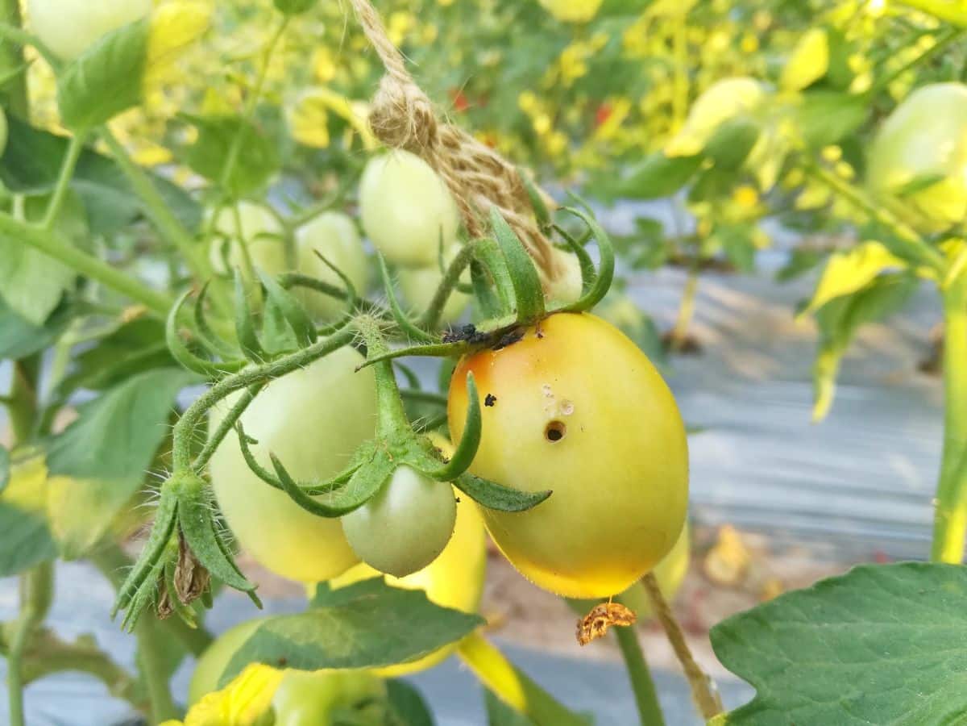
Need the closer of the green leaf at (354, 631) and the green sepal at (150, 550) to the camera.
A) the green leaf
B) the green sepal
B)
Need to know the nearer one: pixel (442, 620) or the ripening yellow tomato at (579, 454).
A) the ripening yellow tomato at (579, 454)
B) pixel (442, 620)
A)
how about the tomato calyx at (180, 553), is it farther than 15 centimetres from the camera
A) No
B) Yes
B)
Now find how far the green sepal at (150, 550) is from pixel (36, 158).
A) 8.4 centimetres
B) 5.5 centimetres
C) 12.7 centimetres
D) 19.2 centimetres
D)
